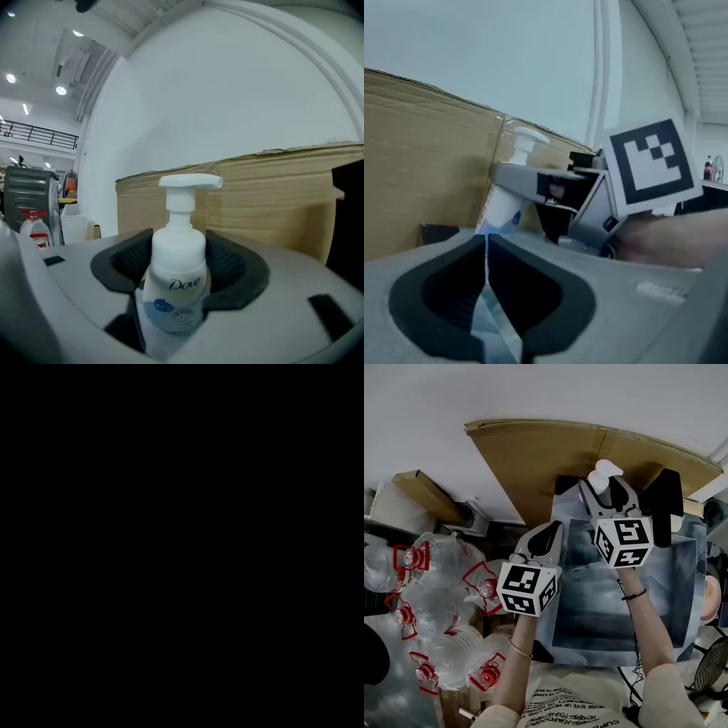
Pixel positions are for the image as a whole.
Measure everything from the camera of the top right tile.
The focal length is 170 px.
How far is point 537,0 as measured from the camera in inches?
10.78

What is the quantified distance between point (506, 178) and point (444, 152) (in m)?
0.116

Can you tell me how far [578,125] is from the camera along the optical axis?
433 mm

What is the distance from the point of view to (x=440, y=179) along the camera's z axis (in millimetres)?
213

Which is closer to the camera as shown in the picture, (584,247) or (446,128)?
(584,247)

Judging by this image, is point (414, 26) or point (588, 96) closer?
point (414, 26)

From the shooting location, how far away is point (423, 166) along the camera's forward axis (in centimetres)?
19.1

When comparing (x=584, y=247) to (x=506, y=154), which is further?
(x=506, y=154)

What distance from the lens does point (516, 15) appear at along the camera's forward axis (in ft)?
0.819

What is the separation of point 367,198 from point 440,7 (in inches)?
13.53

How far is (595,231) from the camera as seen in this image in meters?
0.131

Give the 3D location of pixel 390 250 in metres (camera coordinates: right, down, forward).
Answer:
(-0.228, 0.121, 0.183)

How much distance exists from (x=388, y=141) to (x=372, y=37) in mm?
176

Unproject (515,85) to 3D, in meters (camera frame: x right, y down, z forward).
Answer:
(-0.050, -0.184, 0.286)

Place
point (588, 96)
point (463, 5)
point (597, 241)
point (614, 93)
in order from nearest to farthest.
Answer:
point (597, 241), point (463, 5), point (588, 96), point (614, 93)

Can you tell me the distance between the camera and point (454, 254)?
0.076 m

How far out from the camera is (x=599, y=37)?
442 mm

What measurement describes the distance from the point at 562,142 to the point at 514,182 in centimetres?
22.5

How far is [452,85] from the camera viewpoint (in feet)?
0.678

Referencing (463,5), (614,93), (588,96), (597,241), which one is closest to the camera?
(597,241)

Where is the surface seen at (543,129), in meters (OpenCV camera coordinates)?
(-0.002, -0.100, 0.316)

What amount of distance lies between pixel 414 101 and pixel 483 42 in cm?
17.2

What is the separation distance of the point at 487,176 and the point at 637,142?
0.214 metres
